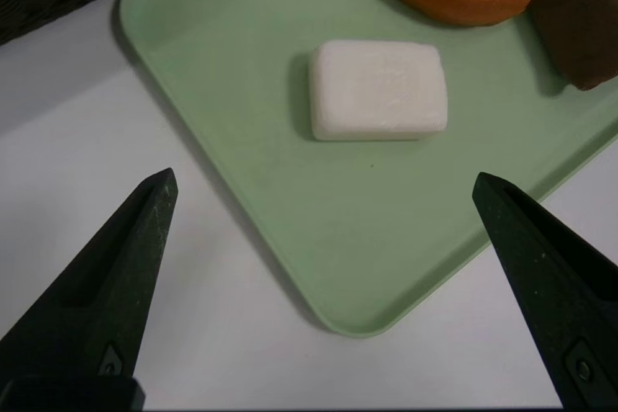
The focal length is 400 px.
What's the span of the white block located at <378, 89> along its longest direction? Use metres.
close to 0.089 m
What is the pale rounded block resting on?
The green tray
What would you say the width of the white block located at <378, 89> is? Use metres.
That'd be about 0.063 m.
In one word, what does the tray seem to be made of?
Plastic
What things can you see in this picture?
A green tray, a white rounded block, part of an orange-brown object, part of a dark brown object, and two dark gripper fingers on a white surface.
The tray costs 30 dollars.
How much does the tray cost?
30 dollars
